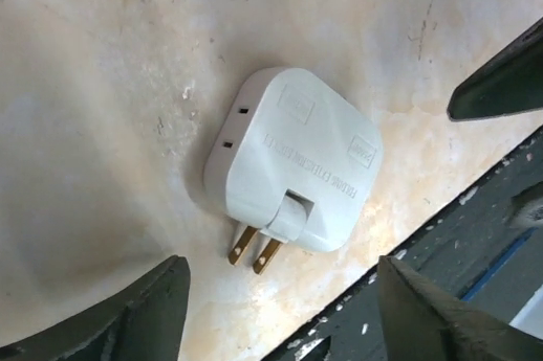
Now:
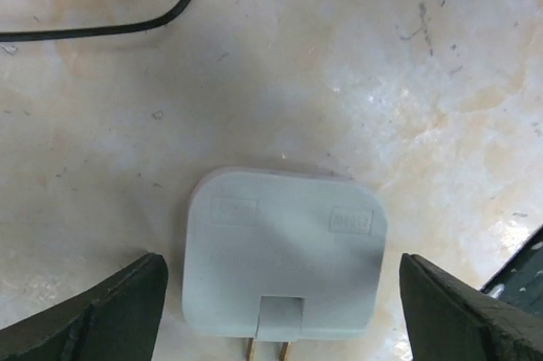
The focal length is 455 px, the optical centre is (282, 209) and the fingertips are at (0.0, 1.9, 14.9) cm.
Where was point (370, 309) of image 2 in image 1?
[349, 230]
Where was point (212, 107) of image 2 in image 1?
[286, 14]
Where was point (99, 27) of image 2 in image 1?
out of view
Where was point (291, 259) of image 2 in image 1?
[318, 165]
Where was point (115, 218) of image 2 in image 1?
[176, 69]
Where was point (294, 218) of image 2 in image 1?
[331, 130]
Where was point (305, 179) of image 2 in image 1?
[348, 103]
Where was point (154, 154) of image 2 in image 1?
[230, 29]
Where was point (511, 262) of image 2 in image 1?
[413, 234]
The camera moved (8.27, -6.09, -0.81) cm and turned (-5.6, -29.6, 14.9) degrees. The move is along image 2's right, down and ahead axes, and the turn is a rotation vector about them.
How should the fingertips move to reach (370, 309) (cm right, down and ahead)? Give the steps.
Same point in image 1: (349, 230)
Lens distortion: small
Without the rotation = (349, 230) rotated by (5.6, 29.6, -14.9) degrees = (632, 125)
Disparity in x = 632 − 370 = 262 px
Pixels from centre = 632 − 282 = 350 px
Depth = (focal length × move right − pixels from centre × move ahead) ÷ disparity = (455 × 8.27 − 350 × (-0.81)) ÷ 262 = (3762.85 − (-283.5)) ÷ 262 = 4046.35 ÷ 262 = 15.4 cm
Right of the camera = (x − centre x) × depth ÷ focal length = (370 − 282) × 15.4 ÷ 455 = 3.0 cm
Down from the camera = (y − centre y) × depth ÷ focal length = (309 − 209) × 15.4 ÷ 455 = 3.4 cm
From the fingertips = (right, down, depth) − fingertips = (3.0, 3.4, 15.4) − (0.0, 1.9, 14.9) = (3.0, 1.5, 0.5) cm
If I closed now, would that point be between the fingertips? maybe
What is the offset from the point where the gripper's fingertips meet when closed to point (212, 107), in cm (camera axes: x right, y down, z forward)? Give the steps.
Same point in image 1: (286, 14)
Lens distortion: small
Without the rotation = (286, 14) rotated by (5.6, 29.6, -14.9) degrees = (478, -97)
Disparity in x = 478 − 212 = 266 px
Pixels from centre = 478 − 282 = 196 px
Depth = (focal length × move right − pixels from centre × move ahead) ÷ disparity = (455 × 8.27 − 196 × (-0.81)) ÷ 266 = (3762.85 − (-158.76)) ÷ 266 = 3921.61 ÷ 266 = 14.7 cm
Right of the camera = (x − centre x) × depth ÷ focal length = (212 − 282) × 14.7 ÷ 455 = -2.3 cm
Down from the camera = (y − centre y) × depth ÷ focal length = (107 − 209) × 14.7 ÷ 455 = -3.3 cm
From the fingertips = (right, down, depth) − fingertips = (-2.3, -3.3, 14.7) − (0.0, 1.9, 14.9) = (-2.3, -5.2, -0.2) cm
If I closed now, would that point be between the fingertips? no
